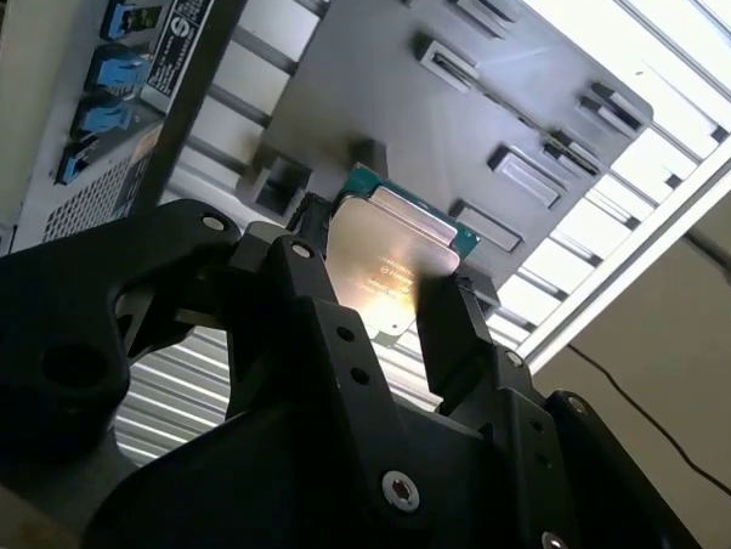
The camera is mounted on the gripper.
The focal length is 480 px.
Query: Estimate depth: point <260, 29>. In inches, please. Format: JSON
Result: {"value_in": 12}
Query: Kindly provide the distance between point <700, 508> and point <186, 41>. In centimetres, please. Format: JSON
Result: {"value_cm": 259}
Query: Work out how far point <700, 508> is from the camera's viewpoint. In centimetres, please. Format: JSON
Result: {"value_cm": 202}
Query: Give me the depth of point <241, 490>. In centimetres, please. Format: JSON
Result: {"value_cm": 6}
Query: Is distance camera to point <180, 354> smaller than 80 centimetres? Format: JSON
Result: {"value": true}
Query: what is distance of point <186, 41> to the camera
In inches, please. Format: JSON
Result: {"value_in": 11}
